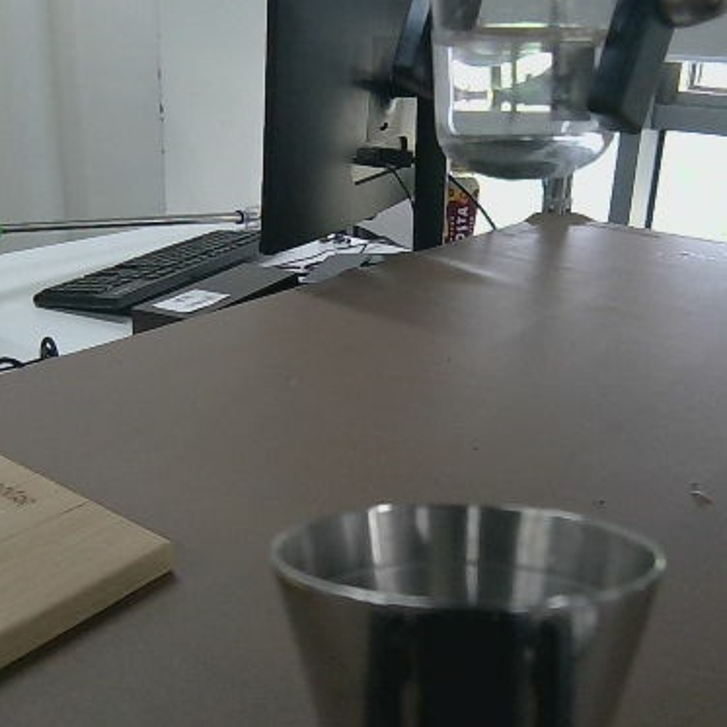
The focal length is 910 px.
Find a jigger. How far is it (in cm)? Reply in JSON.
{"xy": [464, 634], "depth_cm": 12.6}
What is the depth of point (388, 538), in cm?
18.1
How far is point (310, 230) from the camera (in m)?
1.02
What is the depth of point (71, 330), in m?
1.10
